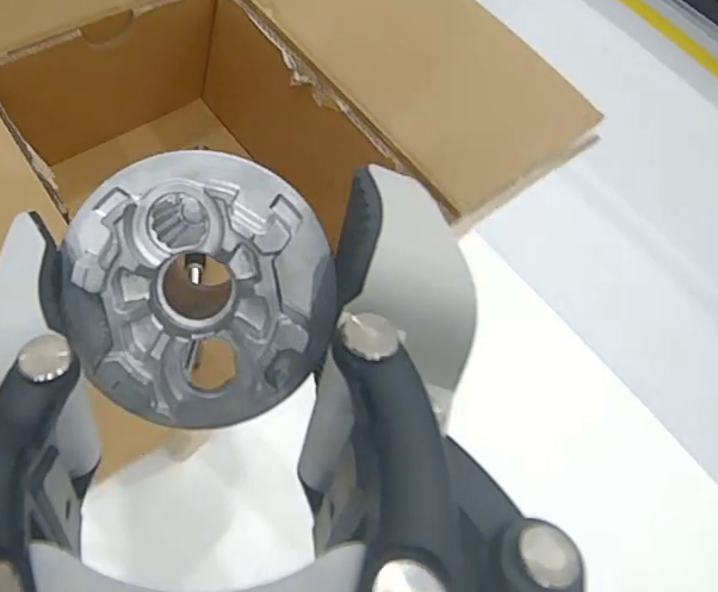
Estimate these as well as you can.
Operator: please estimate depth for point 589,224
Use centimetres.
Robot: Roughly 157.3 centimetres from the viewpoint.
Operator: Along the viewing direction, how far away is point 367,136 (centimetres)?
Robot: It's about 43.6 centimetres away.
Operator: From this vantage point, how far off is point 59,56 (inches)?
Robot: 15.8 inches.
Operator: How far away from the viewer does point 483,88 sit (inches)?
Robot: About 16.9 inches.
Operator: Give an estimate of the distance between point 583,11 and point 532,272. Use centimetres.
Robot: It comes to 105.2 centimetres.
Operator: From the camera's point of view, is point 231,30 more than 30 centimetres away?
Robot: Yes.
